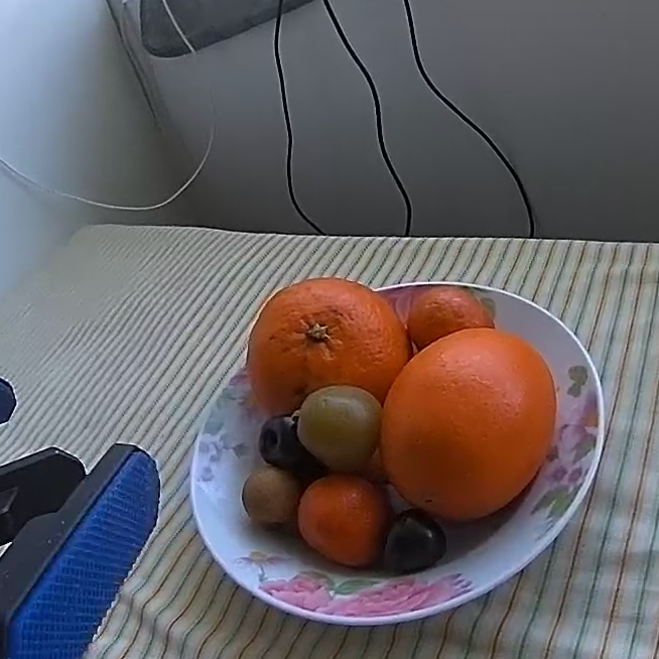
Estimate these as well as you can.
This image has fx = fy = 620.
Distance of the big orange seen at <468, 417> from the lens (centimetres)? 19.8
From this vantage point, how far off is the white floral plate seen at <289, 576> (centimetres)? 20.6
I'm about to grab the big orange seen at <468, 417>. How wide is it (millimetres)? 59
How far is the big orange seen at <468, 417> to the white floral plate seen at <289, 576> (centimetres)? 9.0
